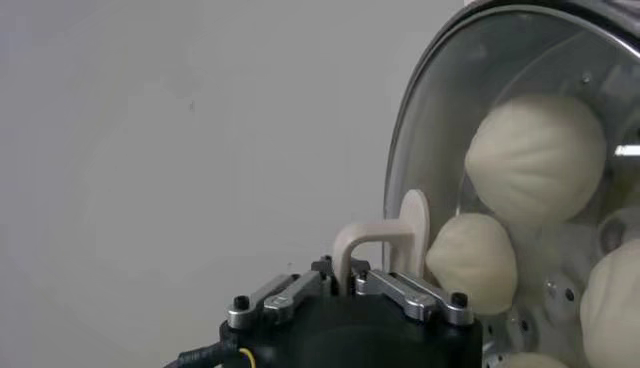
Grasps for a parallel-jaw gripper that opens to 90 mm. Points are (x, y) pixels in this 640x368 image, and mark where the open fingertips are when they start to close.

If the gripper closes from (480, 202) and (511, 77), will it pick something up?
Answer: No

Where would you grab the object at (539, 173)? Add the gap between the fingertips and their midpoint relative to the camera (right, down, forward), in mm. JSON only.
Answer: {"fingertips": [[508, 227], [555, 85]], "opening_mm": 87, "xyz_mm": [121, -14, 190]}

